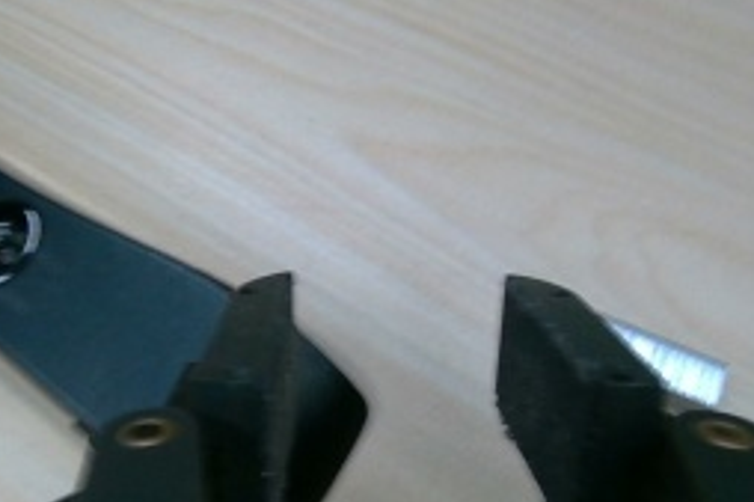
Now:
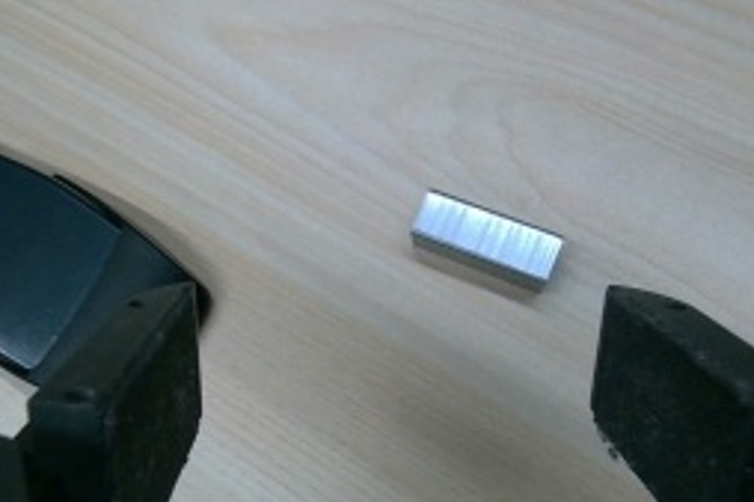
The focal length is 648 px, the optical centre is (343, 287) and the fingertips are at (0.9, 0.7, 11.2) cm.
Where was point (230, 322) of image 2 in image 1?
[385, 433]
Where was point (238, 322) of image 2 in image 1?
[394, 433]
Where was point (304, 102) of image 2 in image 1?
[448, 217]
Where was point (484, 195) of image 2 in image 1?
[633, 320]
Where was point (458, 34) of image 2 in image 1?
[591, 168]
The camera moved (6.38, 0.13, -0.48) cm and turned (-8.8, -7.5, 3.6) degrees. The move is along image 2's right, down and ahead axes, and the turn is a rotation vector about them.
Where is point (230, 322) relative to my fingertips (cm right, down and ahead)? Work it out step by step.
Same point in image 1: (385, 433)
Lens distortion: small
With the camera's turn undone = (385, 433) rotated by (8.8, 7.5, -3.6) degrees = (476, 327)
Parallax in x = 476 - 230 = 246 px
Pixels from centre = 476 - 343 = 133 px
Depth = (focal length · move right - pixels from centre · move ahead) / parallax = (648 · 6.38 - 133 · (-0.48)) / 246 = (4134.24 - (-63.84)) / 246 = 4198.08 / 246 = 17.1 cm
Right of the camera = (x - centre x) · depth / focal length = (230 - 343) · 17.1 / 648 = -3.0 cm
Down from the camera = (y - centre y) · depth / focal length = (322 - 287) · 17.1 / 648 = 0.9 cm
From the fingertips = (right, down, depth) - fingertips = (-3.0, 0.9, 17.1) - (0.9, 0.7, 11.2) = (-3.9, 0.2, 5.9) cm
Between the fingers? no
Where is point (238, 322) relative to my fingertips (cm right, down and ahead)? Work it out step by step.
Same point in image 1: (394, 433)
Lens distortion: small
With the camera's turn undone = (394, 433) rotated by (8.8, 7.5, -3.6) degrees = (485, 327)
Parallax in x = 485 - 238 = 247 px
Pixels from centre = 485 - 343 = 142 px
Depth = (focal length · move right - pixels from centre · move ahead) / parallax = (648 · 6.38 - 142 · (-0.48)) / 247 = (4134.24 - (-68.16)) / 247 = 4202.4 / 247 = 17.0 cm
Right of the camera = (x - centre x) · depth / focal length = (238 - 343) · 17.0 / 648 = -2.8 cm
Down from the camera = (y - centre y) · depth / focal length = (322 - 287) · 17.0 / 648 = 0.9 cm
From the fingertips = (right, down, depth) - fingertips = (-2.8, 0.9, 17.0) - (0.9, 0.7, 11.2) = (-3.7, 0.2, 5.8) cm
Between the fingers? no
